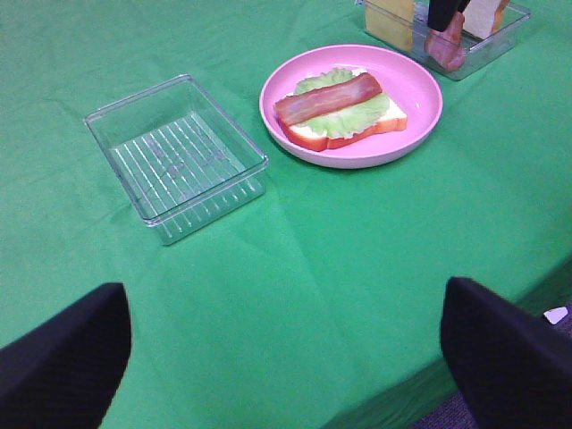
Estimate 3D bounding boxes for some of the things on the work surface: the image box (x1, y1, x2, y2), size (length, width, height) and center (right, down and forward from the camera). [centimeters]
- clear plastic container: [84, 75, 268, 245], [19.0, 13.4, 5.1], [-11.9, -6.8, 48.3] cm

